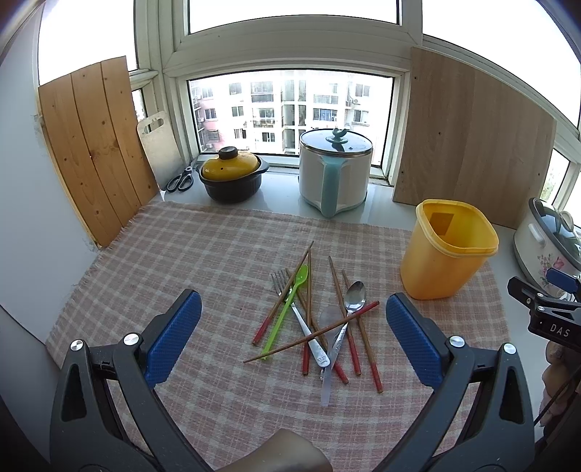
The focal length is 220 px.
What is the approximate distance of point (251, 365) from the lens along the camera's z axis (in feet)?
0.874

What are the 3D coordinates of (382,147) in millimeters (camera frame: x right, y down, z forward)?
(275, -245, 605)

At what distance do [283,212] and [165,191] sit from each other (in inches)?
15.50

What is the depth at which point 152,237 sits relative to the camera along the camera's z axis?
17.97 inches

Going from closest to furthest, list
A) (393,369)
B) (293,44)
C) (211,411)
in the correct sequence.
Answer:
(211,411), (393,369), (293,44)

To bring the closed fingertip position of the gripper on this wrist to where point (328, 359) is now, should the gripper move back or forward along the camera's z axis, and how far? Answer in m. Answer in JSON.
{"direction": "forward", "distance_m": 0.135}

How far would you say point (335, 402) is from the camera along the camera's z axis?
0.224 metres

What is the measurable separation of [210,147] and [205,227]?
40.0 cm

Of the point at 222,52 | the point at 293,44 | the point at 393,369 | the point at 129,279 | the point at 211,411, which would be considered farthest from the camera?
the point at 222,52

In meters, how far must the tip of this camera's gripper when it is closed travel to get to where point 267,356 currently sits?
0.209

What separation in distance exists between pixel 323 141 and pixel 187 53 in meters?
0.490

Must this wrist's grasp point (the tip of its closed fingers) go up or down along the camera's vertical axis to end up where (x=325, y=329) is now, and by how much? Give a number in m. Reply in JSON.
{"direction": "down", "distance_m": 0.105}

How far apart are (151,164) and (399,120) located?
704 mm

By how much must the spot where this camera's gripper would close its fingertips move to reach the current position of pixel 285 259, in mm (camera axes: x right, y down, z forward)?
(-10, 21, 279)

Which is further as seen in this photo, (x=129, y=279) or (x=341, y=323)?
(x=129, y=279)

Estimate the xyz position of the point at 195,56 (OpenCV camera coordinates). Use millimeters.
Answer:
(-274, -493, 454)

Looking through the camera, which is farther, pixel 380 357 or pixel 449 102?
pixel 449 102

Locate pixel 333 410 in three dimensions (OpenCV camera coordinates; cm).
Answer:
(5.5, 23.3, 21.5)

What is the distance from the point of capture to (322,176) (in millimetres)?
447

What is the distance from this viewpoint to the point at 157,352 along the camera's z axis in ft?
0.207

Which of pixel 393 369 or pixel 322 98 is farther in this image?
pixel 322 98

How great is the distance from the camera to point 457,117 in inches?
14.90

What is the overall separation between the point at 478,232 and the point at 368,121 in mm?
434

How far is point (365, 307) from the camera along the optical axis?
316 mm

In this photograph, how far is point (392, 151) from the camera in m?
0.562

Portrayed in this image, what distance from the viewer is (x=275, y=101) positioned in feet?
1.924

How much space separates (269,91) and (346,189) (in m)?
0.383
